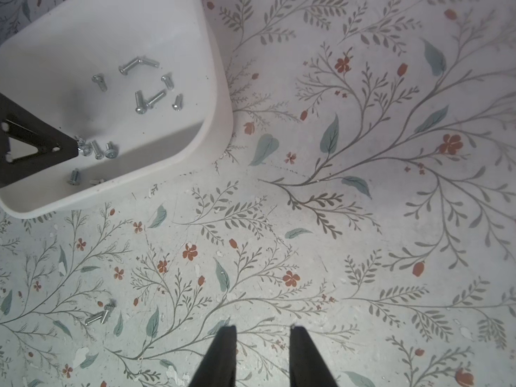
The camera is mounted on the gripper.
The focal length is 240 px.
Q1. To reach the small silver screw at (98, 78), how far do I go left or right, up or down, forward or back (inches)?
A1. 7.4 in to the left, 3.5 in up and 9.4 in forward to reach the small silver screw at (98, 78).

